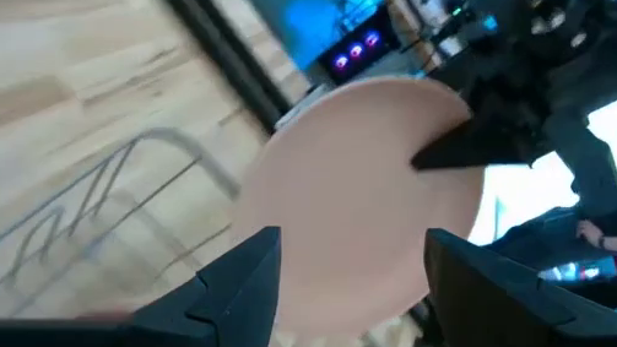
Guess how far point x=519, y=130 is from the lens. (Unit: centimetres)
The camera is separated from point x=519, y=130 by 24.6 centimeters.
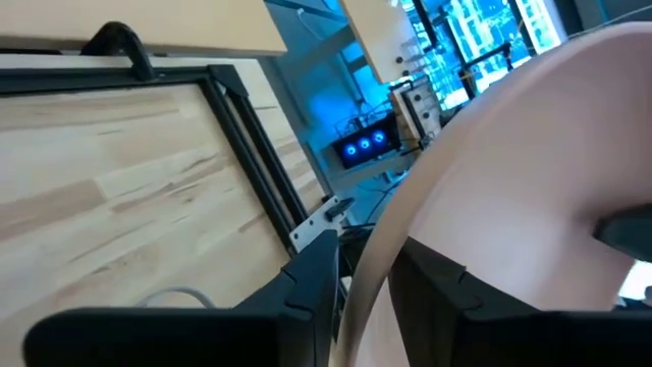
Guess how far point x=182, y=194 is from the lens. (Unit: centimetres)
The camera is separated from point x=182, y=194 by 43.1 centimeters.
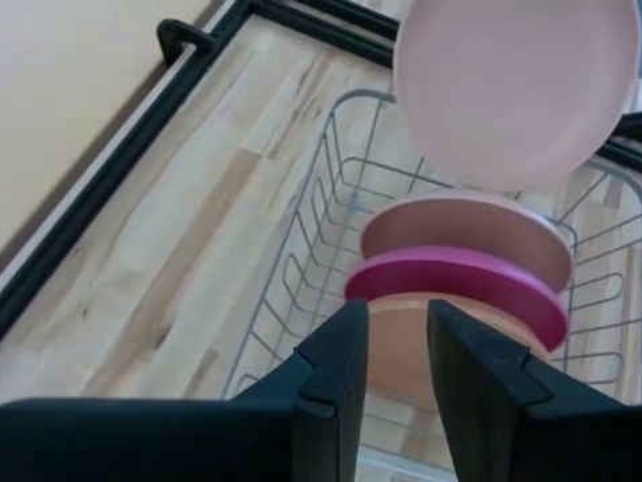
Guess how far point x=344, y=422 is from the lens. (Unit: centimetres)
The camera is separated from point x=344, y=422 by 6.4 centimeters.
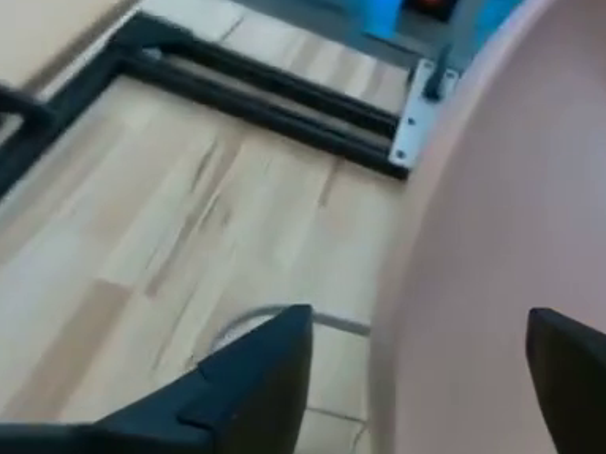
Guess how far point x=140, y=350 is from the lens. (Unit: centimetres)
The camera is separated from point x=140, y=350 by 38.2 centimeters.
